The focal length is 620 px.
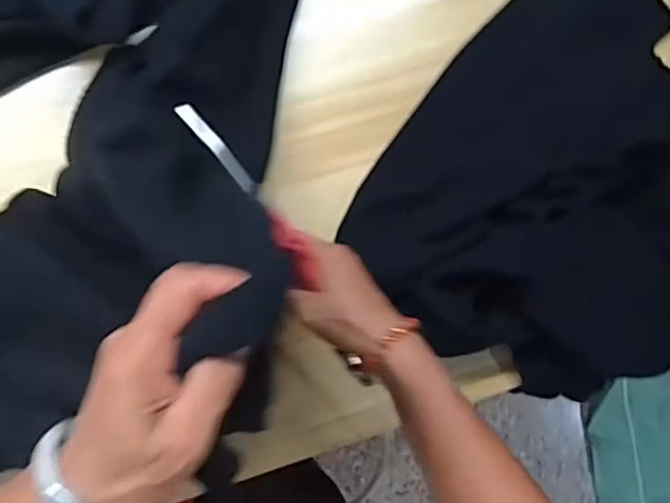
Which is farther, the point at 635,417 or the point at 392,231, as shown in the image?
the point at 635,417

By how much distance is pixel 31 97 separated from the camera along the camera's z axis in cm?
59.1

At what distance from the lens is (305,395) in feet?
2.007

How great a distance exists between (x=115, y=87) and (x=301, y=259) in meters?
0.224

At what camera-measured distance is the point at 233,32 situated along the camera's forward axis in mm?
547

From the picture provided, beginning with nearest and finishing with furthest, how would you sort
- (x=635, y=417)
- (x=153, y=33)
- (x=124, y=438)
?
(x=124, y=438), (x=153, y=33), (x=635, y=417)

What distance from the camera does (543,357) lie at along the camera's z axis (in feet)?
2.104

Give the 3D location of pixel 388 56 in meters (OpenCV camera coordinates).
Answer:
(0.050, -0.192, 0.624)

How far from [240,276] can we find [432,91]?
412 mm

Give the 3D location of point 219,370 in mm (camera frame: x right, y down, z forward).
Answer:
(-52, 53, 270)

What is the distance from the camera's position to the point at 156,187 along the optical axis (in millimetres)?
436

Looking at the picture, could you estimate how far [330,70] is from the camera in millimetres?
615

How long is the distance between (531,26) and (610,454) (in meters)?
1.130

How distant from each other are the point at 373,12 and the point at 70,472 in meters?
0.513

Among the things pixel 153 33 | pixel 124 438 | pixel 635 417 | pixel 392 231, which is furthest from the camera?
pixel 635 417

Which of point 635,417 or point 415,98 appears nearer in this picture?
point 415,98

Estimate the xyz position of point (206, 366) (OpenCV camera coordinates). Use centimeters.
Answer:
(-5.7, 5.1, 26.9)

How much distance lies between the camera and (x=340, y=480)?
135.9 cm

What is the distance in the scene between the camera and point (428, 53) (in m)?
0.629

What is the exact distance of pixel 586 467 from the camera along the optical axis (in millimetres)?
1440

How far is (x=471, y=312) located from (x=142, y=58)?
364 mm

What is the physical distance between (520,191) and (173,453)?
17.35 inches

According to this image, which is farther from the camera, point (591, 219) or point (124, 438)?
point (591, 219)
